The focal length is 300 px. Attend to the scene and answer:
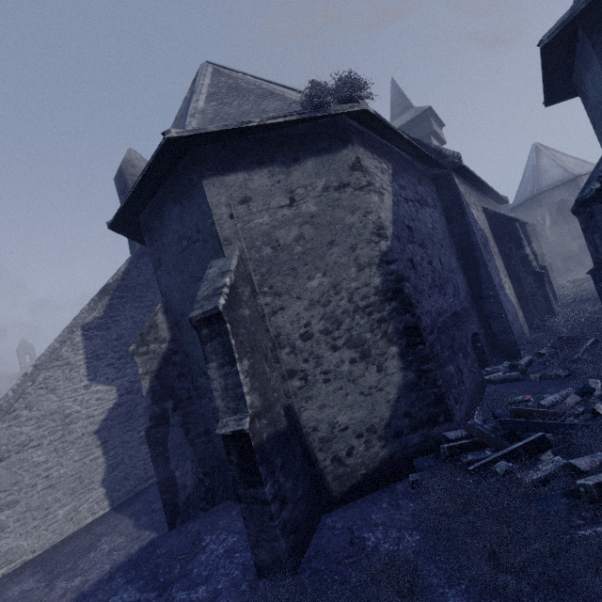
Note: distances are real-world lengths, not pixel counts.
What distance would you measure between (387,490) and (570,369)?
19.3 ft

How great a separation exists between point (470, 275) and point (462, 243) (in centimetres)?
118

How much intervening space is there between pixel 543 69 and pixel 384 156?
12.7 feet

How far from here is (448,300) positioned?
807cm

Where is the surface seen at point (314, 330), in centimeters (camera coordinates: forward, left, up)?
(583, -26, -57)

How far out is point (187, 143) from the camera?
223 inches

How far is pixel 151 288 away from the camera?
11.8 metres

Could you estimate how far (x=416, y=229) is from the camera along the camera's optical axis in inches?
309

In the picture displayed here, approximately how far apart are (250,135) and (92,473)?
400 inches

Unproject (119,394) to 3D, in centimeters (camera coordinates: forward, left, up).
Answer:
(991, 596, -308)

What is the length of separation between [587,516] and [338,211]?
5.76 metres

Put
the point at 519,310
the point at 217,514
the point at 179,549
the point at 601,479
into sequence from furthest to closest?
the point at 519,310 → the point at 217,514 → the point at 179,549 → the point at 601,479

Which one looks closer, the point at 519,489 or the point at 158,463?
the point at 519,489

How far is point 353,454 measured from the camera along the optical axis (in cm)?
564

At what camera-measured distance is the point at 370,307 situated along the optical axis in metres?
6.03

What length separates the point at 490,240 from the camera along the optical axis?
41.3ft

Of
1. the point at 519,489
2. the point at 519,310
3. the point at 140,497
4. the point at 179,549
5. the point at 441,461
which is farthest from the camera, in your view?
the point at 519,310

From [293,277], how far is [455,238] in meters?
7.76

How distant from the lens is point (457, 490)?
4191 millimetres

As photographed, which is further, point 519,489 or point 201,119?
point 201,119

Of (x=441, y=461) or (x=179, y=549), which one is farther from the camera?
(x=179, y=549)

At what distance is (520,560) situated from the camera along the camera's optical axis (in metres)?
3.20

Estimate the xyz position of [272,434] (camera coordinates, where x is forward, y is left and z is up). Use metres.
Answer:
(4.93, 0.47, -2.18)
